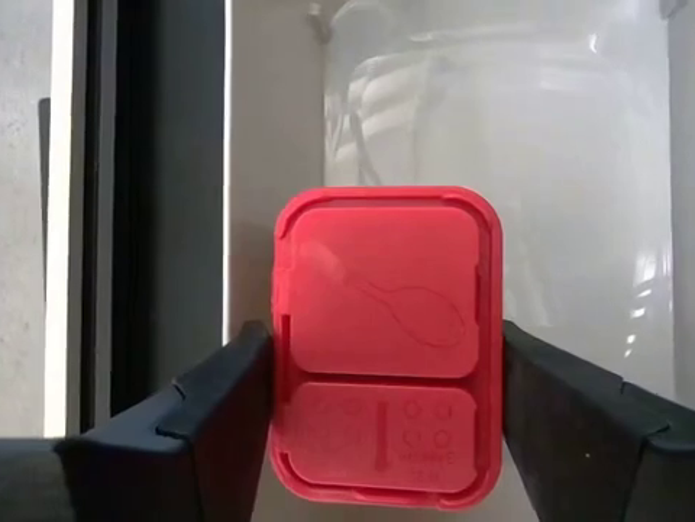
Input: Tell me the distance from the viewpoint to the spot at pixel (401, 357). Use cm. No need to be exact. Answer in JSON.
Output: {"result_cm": 9}
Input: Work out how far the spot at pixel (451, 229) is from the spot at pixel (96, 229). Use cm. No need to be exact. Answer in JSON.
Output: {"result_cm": 15}
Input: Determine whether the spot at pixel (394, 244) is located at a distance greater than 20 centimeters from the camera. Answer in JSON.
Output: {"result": false}
